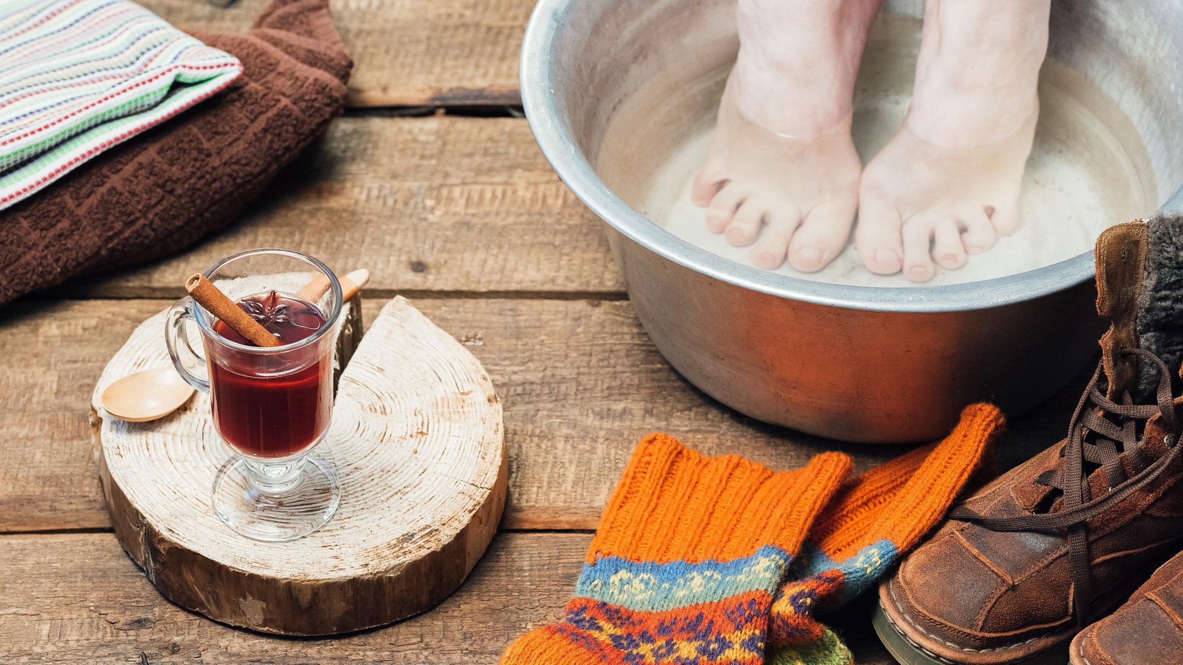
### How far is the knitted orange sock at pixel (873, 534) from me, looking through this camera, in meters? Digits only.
0.976

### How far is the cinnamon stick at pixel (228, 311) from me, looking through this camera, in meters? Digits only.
0.868

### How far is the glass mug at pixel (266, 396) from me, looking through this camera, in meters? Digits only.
0.902

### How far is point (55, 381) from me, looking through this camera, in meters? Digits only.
1.108

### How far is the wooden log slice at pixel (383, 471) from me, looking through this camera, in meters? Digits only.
0.997

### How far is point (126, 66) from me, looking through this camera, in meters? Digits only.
1.170

